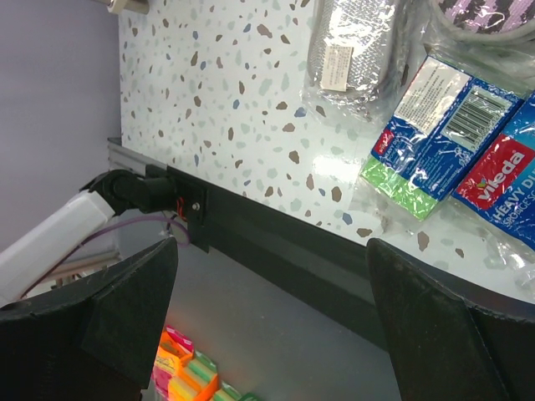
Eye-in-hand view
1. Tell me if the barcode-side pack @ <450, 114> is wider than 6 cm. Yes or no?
Yes
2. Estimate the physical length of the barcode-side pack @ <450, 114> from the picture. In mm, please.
About 111 mm
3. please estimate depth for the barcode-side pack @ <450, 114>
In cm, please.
About 24.7 cm
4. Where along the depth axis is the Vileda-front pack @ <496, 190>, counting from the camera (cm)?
About 23.4 cm
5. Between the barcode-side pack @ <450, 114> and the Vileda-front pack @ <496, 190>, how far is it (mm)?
About 65 mm
